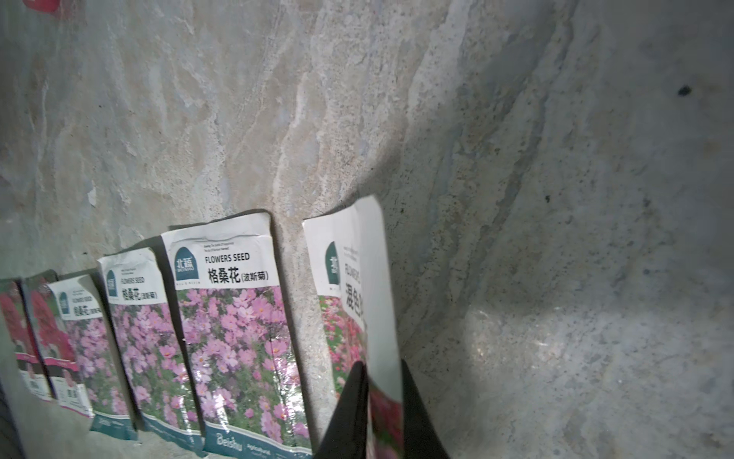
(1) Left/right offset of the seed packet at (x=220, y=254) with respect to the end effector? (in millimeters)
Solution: 111 mm to the left
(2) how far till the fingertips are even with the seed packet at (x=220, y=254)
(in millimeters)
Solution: Approximately 93 mm
